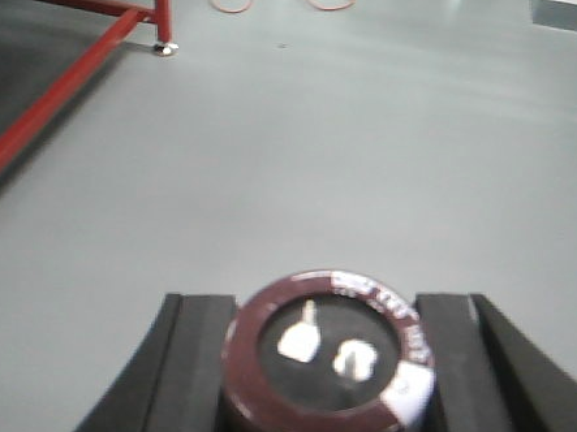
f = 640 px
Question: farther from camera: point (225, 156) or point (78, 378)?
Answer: point (225, 156)

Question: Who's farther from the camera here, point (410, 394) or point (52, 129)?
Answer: point (52, 129)

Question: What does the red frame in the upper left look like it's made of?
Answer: It looks like painted metal.

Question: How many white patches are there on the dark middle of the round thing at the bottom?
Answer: There are two white patches.

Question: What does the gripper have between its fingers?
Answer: A round, dark maroon object

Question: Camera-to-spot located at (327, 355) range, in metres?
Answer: 0.10

